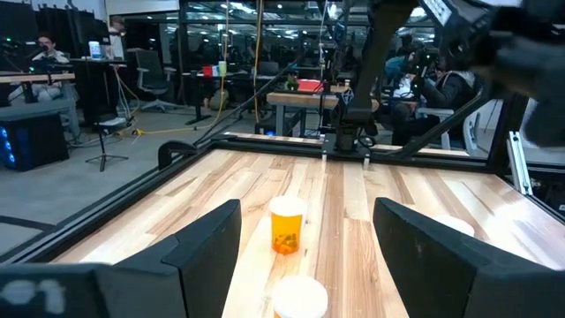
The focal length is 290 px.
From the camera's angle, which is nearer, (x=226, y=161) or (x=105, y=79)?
(x=226, y=161)

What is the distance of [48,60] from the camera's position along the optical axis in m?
2.938

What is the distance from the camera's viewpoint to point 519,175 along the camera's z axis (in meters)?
0.618

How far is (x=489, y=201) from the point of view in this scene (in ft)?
1.855

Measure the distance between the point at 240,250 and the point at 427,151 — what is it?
632 mm

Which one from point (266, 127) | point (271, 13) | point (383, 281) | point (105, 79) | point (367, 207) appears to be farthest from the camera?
point (271, 13)

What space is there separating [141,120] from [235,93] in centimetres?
139.0

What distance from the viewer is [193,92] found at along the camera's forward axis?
402.9 centimetres

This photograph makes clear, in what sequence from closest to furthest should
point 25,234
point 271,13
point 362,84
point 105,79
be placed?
point 362,84 → point 25,234 → point 105,79 → point 271,13

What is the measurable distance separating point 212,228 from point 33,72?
139.76 inches

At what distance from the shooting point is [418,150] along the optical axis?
0.737 metres

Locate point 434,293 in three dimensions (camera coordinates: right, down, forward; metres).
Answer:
(0.037, 0.033, 0.070)

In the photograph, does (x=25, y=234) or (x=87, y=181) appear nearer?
(x=25, y=234)

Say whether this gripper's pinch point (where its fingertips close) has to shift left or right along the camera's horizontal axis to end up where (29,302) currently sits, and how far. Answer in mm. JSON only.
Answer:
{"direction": "left", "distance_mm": 42}

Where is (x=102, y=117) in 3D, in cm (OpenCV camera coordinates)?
(-214.2, -52.1, 334.1)

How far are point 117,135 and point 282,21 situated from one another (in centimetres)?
265.5

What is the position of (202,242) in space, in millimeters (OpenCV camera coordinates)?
(-20, 20, 71)

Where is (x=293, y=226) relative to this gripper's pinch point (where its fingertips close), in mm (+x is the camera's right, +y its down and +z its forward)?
(1, 64, 260)

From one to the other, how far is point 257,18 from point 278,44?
16.88 inches

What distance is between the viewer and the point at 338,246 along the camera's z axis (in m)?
0.407

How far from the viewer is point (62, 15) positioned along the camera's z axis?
3.110 meters

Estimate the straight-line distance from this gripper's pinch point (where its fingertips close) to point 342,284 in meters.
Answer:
0.269

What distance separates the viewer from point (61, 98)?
3052 mm

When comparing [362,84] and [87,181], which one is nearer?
[362,84]

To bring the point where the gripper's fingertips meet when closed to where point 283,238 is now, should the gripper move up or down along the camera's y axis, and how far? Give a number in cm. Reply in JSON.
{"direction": "down", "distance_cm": 8.2}

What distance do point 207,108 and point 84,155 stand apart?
1.656 meters

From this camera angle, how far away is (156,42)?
4176 mm
